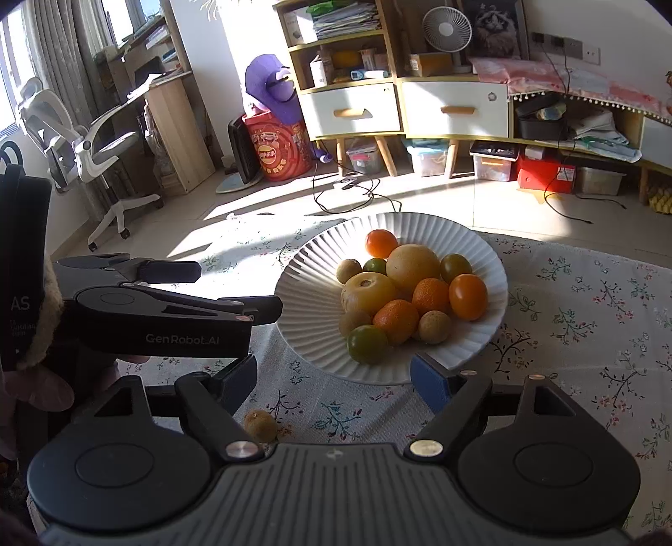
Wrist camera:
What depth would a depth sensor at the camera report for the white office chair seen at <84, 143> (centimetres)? 103.0 cm
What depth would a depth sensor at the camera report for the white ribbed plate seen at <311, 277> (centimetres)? 30.9 cm
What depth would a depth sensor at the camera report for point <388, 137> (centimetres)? 109.8 cm
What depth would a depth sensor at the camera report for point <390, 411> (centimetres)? 21.8 cm
